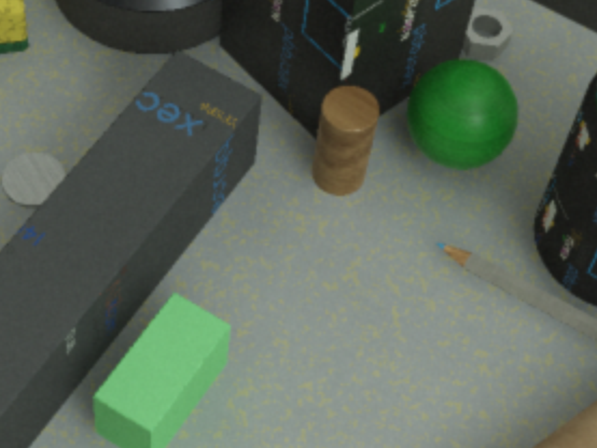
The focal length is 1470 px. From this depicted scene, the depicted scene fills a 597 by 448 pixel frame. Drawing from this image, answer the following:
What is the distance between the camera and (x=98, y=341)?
0.513 m

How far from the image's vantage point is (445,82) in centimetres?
55.6

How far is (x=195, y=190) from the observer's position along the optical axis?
0.526 m

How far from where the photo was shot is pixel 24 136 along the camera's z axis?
0.575 m

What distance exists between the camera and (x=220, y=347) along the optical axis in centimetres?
50.9
